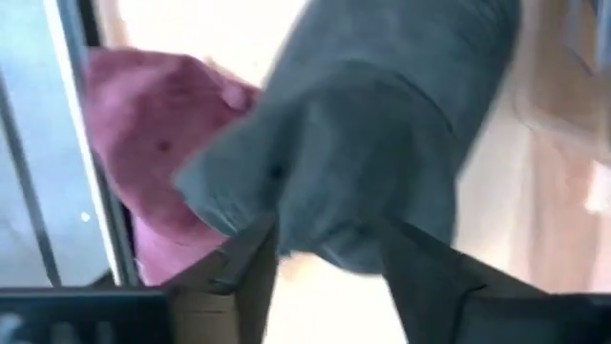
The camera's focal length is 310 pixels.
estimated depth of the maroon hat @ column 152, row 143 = 0.223 metres
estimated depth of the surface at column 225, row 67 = 0.245 metres
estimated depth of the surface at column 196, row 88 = 0.239 metres
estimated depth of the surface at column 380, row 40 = 0.175 metres
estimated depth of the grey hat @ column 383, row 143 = 0.163 metres
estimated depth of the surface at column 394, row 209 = 0.173 metres
